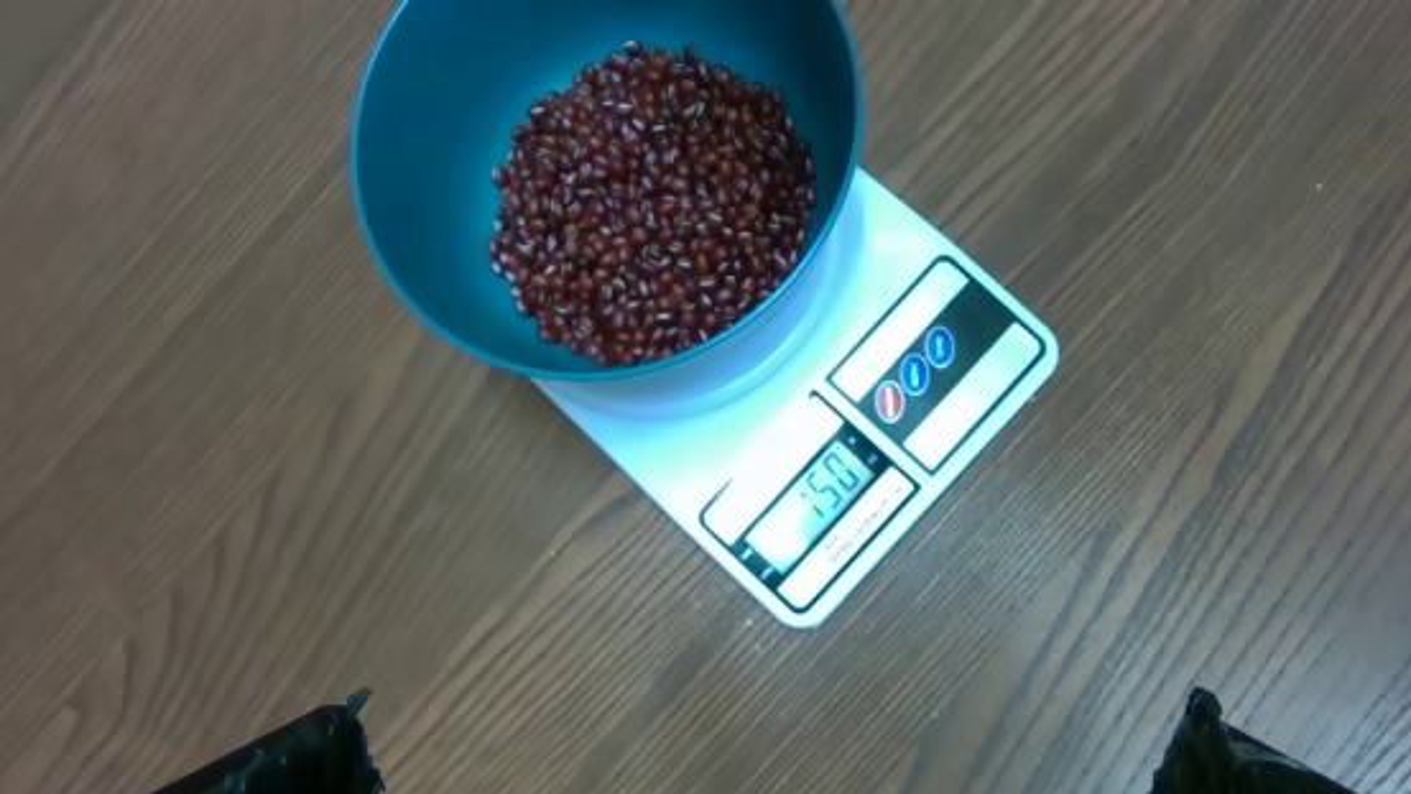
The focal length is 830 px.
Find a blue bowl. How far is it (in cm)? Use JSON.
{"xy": [473, 54], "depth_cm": 30.1}
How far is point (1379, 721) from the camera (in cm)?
29.8
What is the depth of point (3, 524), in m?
0.386
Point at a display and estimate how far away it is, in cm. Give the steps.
Pixel: (835, 481)
Endpoints: (764, 555), (856, 456)
Apparent size = sqrt((856 - 764)^2 + (555 - 456)^2) = 135 px
True size: about 5.2 cm
Depth = focal length * true size / apparent size = 830 * 5.2 / 135 = 32.0 cm
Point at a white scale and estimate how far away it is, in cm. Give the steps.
Pixel: (802, 437)
Endpoints: (670, 512), (941, 234)
Apparent size = sqrt((941 - 670)^2 + (512 - 234)^2) = 388 px
True size: about 15.2 cm
Depth = focal length * true size / apparent size = 830 * 15.2 / 388 = 32.5 cm
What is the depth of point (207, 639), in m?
0.364
